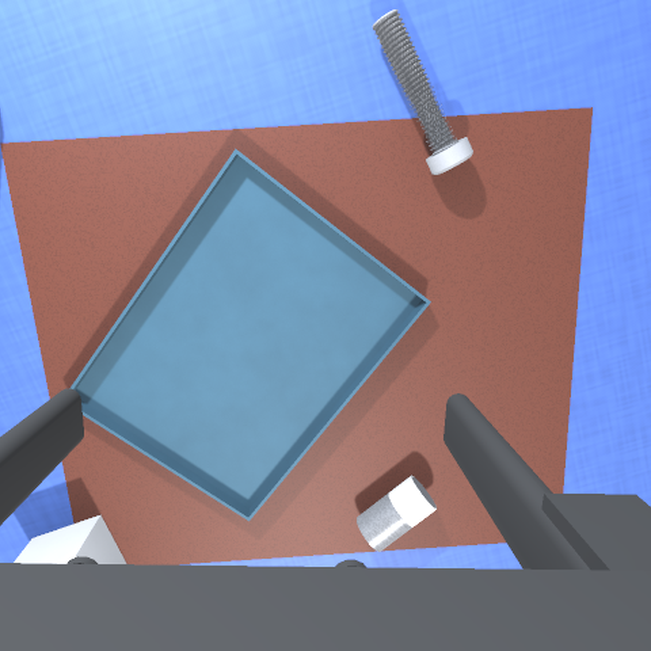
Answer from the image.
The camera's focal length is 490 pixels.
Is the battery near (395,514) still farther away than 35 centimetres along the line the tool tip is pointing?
nope
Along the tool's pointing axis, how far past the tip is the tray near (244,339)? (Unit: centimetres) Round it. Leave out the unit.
24
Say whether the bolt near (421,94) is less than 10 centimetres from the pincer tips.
nope
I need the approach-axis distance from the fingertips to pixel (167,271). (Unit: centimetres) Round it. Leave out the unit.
24
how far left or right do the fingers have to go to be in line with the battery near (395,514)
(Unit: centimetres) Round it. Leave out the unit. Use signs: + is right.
9
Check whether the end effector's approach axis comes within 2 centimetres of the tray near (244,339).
nope
